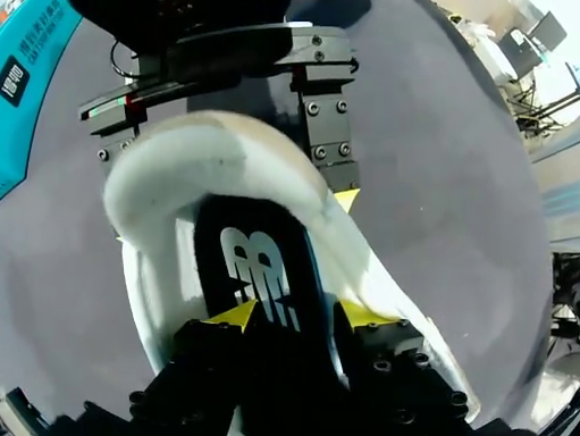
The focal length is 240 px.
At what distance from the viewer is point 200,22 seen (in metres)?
0.063

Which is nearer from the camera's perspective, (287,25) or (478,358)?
(287,25)

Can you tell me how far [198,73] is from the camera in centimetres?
7.2

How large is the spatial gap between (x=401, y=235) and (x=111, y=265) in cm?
22.2

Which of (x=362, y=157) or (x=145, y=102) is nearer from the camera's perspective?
(x=145, y=102)

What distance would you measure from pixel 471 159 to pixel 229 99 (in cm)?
23.6

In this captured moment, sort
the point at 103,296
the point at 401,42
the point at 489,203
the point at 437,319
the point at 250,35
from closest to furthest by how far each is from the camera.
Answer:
the point at 250,35 → the point at 103,296 → the point at 437,319 → the point at 489,203 → the point at 401,42

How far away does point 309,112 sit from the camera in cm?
9.6

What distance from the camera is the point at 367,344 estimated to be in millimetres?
70

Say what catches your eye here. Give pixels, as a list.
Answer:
- shoe [154, 194]
- black insole [262, 273]

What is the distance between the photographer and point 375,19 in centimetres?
20.7

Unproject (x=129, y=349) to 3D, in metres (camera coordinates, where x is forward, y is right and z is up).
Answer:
(0.135, -0.125, -0.103)

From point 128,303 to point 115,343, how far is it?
42 mm

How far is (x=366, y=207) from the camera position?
0.551ft

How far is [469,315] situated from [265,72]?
0.800 feet

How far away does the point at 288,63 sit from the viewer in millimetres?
78

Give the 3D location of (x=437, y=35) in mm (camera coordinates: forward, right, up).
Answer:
(219, 209, 260)

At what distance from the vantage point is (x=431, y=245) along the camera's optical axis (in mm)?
169
